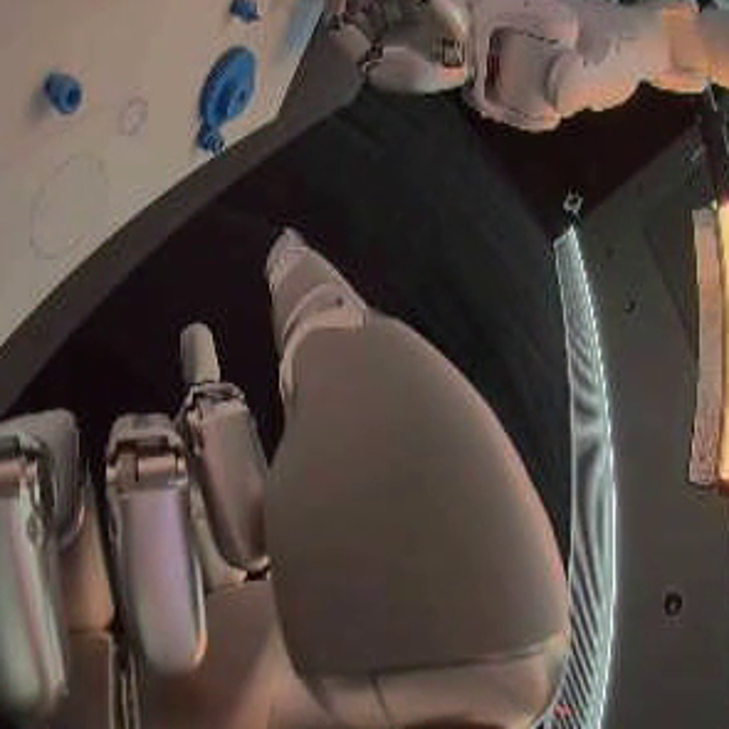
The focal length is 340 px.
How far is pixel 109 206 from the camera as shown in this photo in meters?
0.187

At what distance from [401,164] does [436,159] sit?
0.337m

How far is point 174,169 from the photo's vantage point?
0.800 feet

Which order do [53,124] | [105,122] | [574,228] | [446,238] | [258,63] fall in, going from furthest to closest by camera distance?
[574,228], [446,238], [258,63], [105,122], [53,124]

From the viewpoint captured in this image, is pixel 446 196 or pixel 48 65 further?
pixel 446 196

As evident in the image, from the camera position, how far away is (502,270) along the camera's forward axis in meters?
1.579

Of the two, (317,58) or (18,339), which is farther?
(317,58)

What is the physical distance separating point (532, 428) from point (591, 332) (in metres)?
0.849

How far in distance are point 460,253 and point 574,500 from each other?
3.327ft

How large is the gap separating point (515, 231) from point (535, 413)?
97.9cm

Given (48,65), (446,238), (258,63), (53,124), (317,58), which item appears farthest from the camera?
(446,238)

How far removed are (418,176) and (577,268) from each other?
142.0 centimetres

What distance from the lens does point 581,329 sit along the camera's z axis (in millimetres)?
1794

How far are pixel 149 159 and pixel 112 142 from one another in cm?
5.2

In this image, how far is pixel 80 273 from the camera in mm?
206

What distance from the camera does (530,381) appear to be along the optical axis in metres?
1.406

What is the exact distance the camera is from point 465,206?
156.9 cm

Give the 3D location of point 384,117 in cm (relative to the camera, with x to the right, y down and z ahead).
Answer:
(12.4, -92.2, 142.0)

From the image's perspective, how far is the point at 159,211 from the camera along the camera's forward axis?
0.919ft

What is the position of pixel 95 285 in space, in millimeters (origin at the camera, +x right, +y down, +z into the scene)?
(-245, -63, 238)

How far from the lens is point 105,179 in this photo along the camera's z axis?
16.5cm

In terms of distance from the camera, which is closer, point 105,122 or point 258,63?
point 105,122

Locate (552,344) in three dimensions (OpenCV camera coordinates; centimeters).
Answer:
(102.7, -9.1, 169.4)
